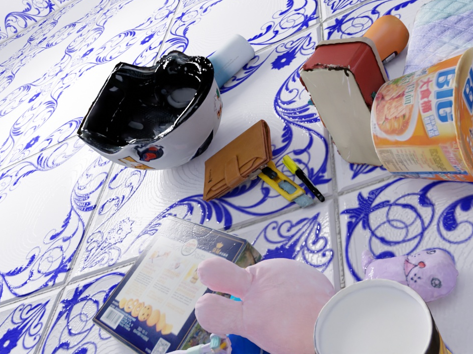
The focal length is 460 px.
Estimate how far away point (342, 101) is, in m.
0.549
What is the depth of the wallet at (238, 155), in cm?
73.9
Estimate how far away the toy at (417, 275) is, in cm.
47.4
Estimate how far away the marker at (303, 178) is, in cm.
66.4
